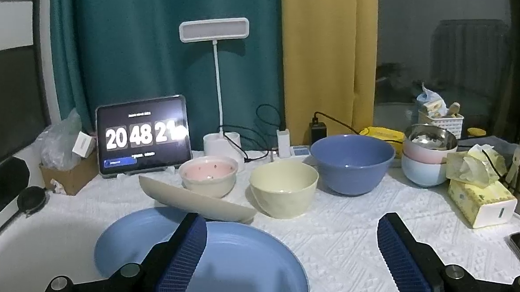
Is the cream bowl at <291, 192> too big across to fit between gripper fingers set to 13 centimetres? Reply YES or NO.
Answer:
NO
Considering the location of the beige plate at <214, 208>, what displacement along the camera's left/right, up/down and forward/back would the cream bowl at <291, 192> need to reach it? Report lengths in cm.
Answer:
9.8 centimetres to the left, 0.8 centimetres down and 8.0 centimetres back
